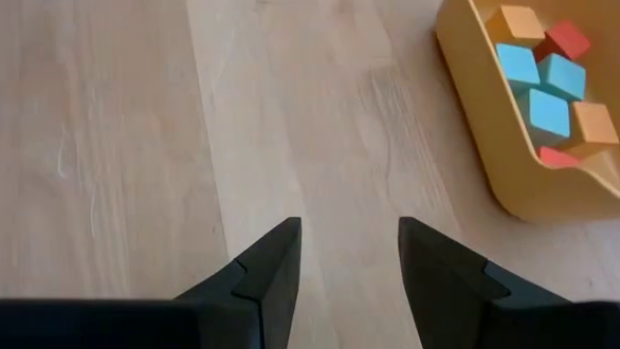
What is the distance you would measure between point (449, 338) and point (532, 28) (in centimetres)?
26.1

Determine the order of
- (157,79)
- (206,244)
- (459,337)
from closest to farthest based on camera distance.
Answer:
(459,337) < (206,244) < (157,79)

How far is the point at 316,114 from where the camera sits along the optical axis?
8.79 inches

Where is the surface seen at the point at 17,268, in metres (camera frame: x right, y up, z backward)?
(-0.137, -0.044, -0.163)

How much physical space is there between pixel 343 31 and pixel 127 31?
14.4 cm

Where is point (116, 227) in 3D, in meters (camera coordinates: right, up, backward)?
(-0.099, -0.027, -0.177)

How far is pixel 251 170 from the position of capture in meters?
0.202

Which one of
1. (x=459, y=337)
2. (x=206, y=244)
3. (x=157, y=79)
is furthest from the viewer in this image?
(x=157, y=79)

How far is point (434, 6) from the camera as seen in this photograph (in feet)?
0.920

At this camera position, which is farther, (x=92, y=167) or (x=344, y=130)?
(x=344, y=130)

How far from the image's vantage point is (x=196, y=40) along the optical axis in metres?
0.224

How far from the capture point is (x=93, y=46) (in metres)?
0.208

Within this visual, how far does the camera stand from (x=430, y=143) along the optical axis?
0.233 meters

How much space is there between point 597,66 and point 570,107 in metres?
0.068

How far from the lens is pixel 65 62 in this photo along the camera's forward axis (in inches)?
7.90

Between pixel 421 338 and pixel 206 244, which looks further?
pixel 206 244

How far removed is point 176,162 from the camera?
0.195m

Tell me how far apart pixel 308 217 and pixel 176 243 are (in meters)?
0.072

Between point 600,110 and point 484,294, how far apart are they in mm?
249

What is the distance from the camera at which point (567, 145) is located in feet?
0.745

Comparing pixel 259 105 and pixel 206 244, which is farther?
pixel 259 105

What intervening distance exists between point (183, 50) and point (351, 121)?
11.7 centimetres

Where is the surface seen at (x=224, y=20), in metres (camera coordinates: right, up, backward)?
(-0.058, 0.105, -0.233)
